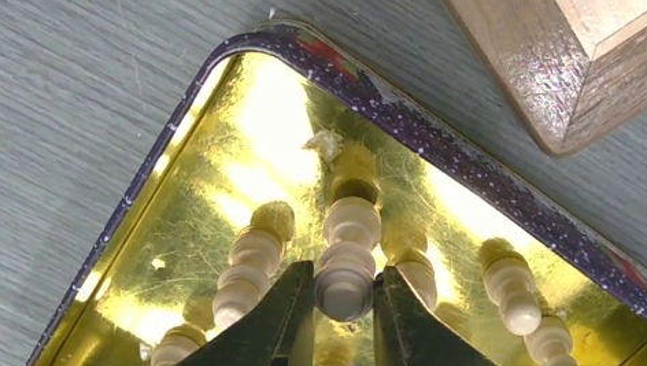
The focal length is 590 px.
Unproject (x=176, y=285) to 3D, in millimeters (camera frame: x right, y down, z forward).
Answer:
(-52, 37, 212)

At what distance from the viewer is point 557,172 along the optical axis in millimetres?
189

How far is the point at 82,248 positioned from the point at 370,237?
106 mm

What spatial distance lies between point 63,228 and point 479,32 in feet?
0.50

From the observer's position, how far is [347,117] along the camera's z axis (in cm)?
18.2

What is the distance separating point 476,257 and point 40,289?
0.16 m

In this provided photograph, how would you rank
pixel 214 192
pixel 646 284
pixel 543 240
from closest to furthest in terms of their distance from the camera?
pixel 543 240 → pixel 646 284 → pixel 214 192

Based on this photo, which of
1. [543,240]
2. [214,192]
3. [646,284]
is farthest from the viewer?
[214,192]

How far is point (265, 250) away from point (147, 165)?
0.188ft

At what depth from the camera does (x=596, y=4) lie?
0.15m

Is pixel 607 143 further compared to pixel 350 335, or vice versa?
pixel 350 335

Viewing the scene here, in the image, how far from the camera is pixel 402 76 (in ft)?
0.60

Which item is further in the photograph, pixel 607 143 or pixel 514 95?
pixel 607 143

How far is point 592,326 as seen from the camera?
0.665 feet

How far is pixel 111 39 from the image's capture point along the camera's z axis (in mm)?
185

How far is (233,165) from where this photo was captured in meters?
0.19

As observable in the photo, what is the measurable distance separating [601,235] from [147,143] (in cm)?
15.4

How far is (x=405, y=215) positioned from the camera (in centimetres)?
19.4

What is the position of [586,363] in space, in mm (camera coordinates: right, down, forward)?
(96, 66, 209)

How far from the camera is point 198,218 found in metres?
0.20

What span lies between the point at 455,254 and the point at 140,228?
0.351 ft

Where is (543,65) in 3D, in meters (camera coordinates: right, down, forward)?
(0.058, -0.031, 0.153)
